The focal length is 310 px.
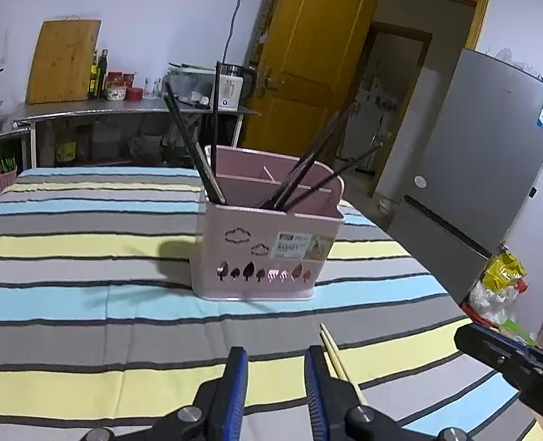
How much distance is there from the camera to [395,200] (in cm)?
306.5

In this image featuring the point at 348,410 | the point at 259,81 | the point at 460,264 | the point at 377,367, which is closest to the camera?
the point at 348,410

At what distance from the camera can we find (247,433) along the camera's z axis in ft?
0.621

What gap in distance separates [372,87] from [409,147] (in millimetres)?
1288

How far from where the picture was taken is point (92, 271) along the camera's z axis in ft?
0.970

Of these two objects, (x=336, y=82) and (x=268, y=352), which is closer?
(x=268, y=352)

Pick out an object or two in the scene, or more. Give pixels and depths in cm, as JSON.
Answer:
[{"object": "striped tablecloth", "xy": [45, 333], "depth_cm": 21.0}, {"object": "pink holder", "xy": [269, 248], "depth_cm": 30.5}]

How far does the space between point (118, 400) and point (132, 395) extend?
0.041 feet

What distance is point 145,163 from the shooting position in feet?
4.765

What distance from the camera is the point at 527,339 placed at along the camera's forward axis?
0.928m

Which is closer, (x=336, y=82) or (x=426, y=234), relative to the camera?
(x=426, y=234)

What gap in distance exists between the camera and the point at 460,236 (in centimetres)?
110.9

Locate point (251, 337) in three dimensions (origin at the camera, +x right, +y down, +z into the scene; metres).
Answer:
(-0.019, 0.111, 0.279)

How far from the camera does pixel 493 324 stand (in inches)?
42.25

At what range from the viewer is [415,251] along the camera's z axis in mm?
1263

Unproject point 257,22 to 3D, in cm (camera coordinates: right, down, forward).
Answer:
(-9.3, -131.4, 170.2)

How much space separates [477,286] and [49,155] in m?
2.097

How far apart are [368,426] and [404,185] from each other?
10.610 ft
